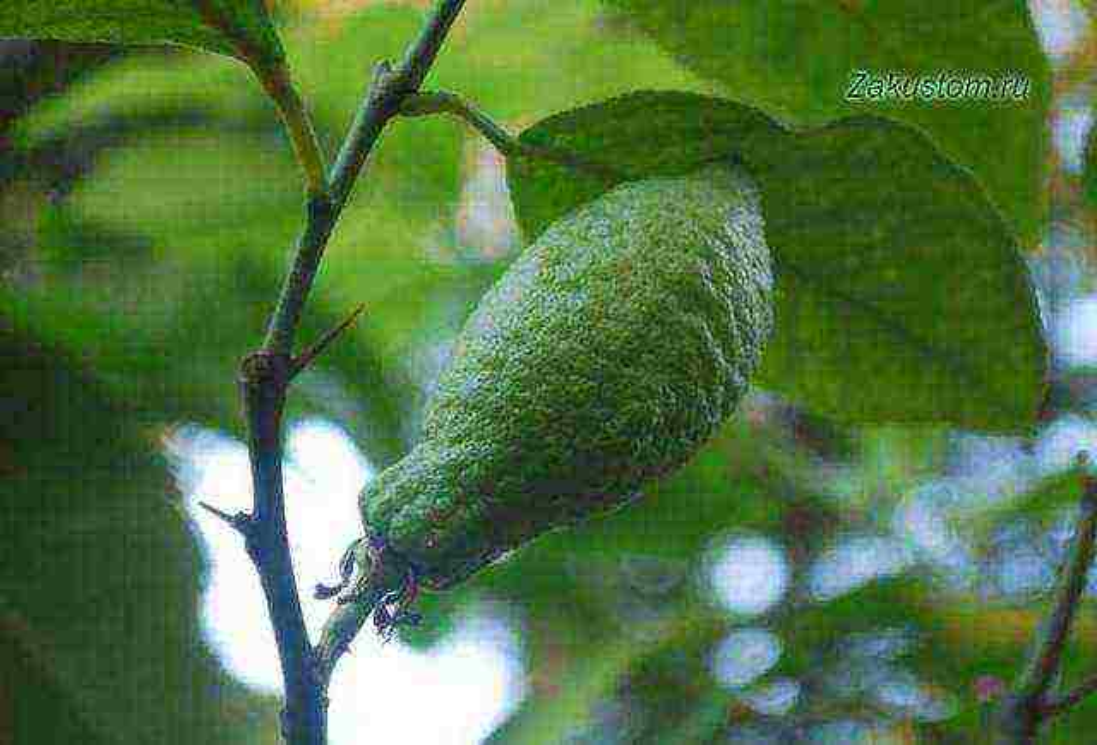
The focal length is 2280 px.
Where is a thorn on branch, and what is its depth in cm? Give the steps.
Pixel: (323, 345)
Edge pixels: (288, 375), (364, 305)
Apparent size = √((364 - 288)² + (375 - 305)²) = 103 px
Actual size ≈ 1.3 cm
Distance = focal length × actual size / apparent size = 2280 × 1.3 / 103 = 28.8 cm
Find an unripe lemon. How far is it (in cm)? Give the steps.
Pixel: (587, 370)
Edge pixels: (401, 555), (755, 189)
Apparent size = √((755 - 401)² + (555 - 189)²) = 509 px
Actual size ≈ 6.9 cm
Distance = focal length × actual size / apparent size = 2280 × 6.9 / 509 = 30.9 cm
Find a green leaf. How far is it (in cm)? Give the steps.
Pixel: (837, 252)
Edge pixels: (564, 113), (1043, 370)
Apparent size = √((1043 - 564)² + (370 - 113)²) = 544 px
Actual size ≈ 8.5 cm
Distance = focal length × actual size / apparent size = 2280 × 8.5 / 544 = 35.6 cm
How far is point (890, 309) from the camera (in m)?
0.365
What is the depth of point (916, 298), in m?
0.363
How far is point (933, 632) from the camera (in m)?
0.507
